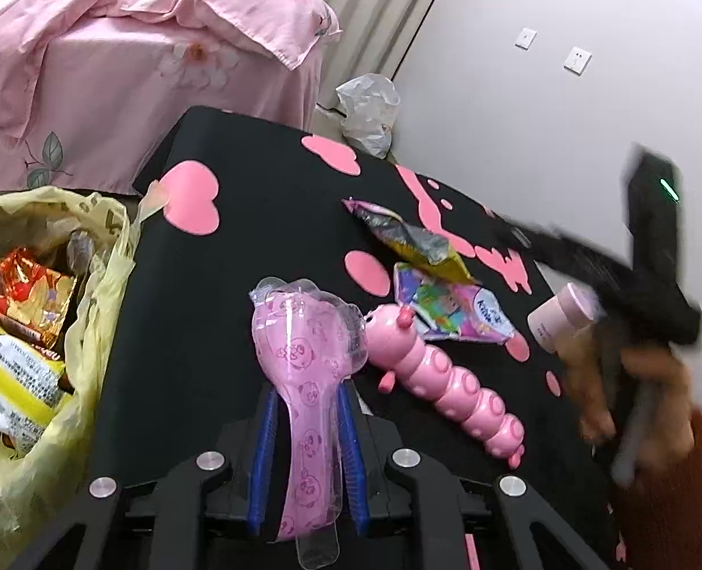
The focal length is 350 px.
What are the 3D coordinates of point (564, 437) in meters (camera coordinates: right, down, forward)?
(0.210, 0.138, 0.268)

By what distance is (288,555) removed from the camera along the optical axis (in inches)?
4.44

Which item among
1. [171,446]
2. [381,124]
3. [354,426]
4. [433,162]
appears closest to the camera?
[354,426]

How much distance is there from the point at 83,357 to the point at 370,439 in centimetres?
14.0

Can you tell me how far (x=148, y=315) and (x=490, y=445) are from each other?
215 millimetres

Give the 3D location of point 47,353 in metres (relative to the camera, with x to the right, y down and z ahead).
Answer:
(-0.173, 0.037, 0.144)

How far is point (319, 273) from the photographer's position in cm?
24.0

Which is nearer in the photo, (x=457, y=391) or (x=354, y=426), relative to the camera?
(x=354, y=426)

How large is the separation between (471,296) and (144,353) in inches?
9.62

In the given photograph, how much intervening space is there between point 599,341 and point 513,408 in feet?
0.304

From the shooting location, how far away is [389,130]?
1.761 metres

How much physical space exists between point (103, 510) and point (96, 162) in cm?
54.4

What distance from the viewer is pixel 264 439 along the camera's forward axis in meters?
0.082

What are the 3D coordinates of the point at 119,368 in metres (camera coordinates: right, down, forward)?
(-0.100, 0.036, 0.127)

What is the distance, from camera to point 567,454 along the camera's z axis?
9.99 inches

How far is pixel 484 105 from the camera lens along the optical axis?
1196mm

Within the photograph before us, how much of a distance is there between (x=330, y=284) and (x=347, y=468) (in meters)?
0.164

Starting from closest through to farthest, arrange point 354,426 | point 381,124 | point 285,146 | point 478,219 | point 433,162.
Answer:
point 354,426 < point 285,146 < point 478,219 < point 433,162 < point 381,124

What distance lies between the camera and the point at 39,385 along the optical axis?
13.0 centimetres

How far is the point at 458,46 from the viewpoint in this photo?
1.366 meters

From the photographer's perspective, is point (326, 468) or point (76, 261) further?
point (76, 261)

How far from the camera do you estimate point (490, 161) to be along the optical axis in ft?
3.777

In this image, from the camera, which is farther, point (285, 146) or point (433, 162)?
point (433, 162)
